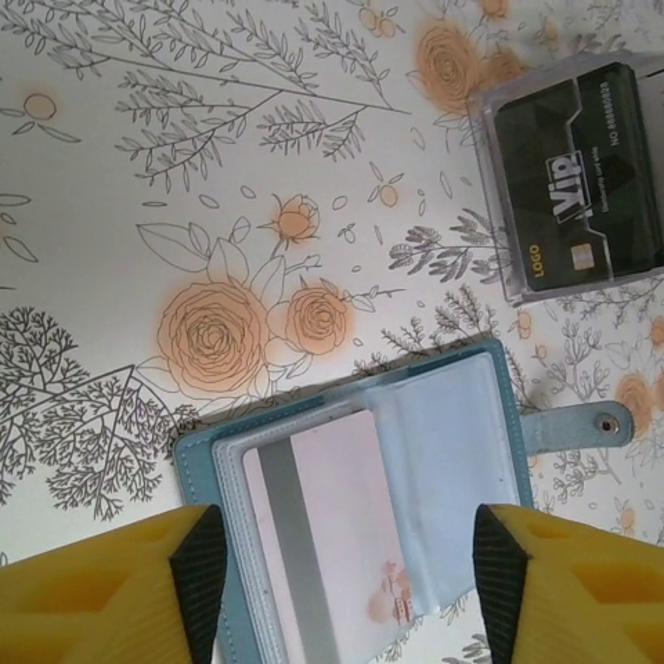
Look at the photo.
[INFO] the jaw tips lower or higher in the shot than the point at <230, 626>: higher
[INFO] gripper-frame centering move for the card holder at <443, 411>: 1.6 inches right; 2.2 inches down
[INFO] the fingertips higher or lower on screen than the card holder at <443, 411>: lower
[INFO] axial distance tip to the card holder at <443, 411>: 4.7 inches
